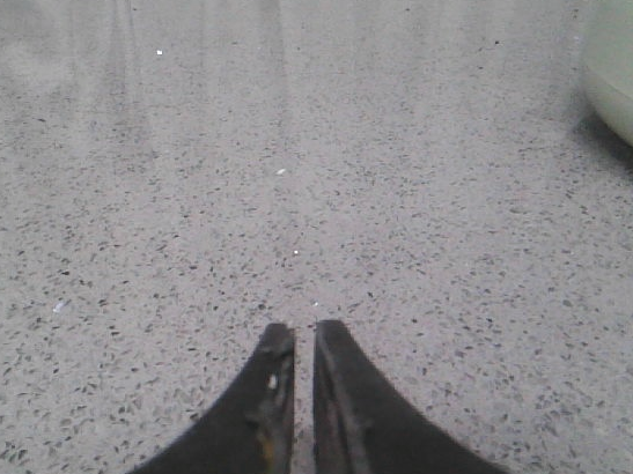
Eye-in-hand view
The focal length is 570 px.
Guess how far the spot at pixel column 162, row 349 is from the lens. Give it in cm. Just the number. 18
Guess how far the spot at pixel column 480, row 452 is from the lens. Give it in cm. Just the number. 15
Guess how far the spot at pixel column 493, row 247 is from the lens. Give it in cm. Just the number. 23
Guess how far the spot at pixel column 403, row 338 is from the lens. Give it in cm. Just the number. 19
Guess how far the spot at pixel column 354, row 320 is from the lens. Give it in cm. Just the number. 19
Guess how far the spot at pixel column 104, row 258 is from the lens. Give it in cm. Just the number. 22
